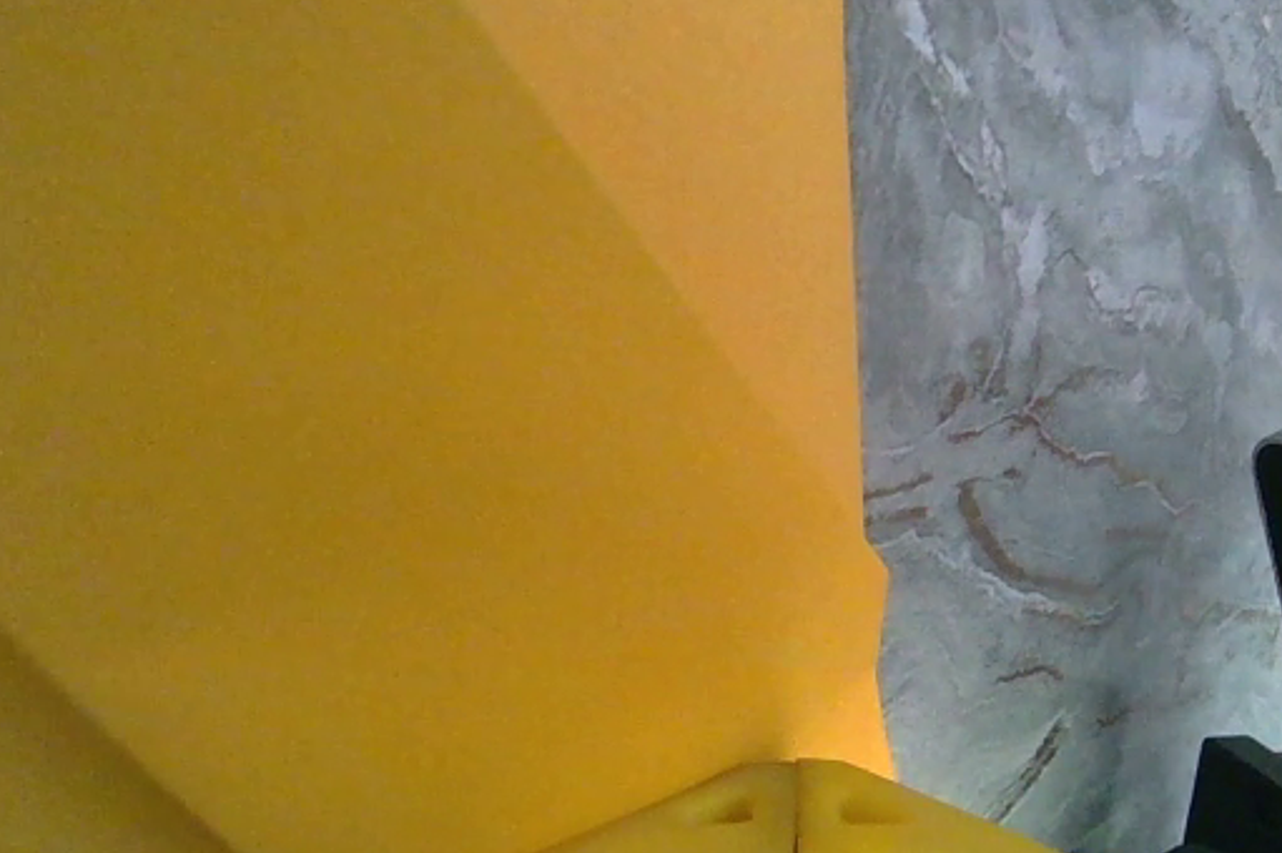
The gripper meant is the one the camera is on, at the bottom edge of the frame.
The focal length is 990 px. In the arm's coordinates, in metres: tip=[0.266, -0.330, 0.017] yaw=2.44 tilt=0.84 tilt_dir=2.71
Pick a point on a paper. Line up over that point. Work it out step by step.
Paper: at (387, 347)
Spot straight below the gripper: (782, 814)
Gap right in the picture ≈ -0.034 m
Gap up in the picture ≈ 0.048 m
Picture right, in the arm's axes = (cos(yaw), sin(yaw)) = (cos(2.44), sin(2.44)) = (-0.764, 0.645)
Picture up, in the arm's axes = (-sin(yaw), cos(yaw)) = (-0.645, -0.764)
Move = gap right × picture right + gap up × picture up = -0.034 × (-0.764, 0.645) + 0.048 × (-0.645, -0.764) = (-0.005, -0.059) m
Goal = tip + move = (0.266, -0.330) + (-0.005, -0.059) = (0.261, -0.389) m
Length of the move = √((-0.005)² + (-0.059)²) = 0.059 m
Already lined up (within 0.02 m)? 0.059 ≥ 0.02, so no
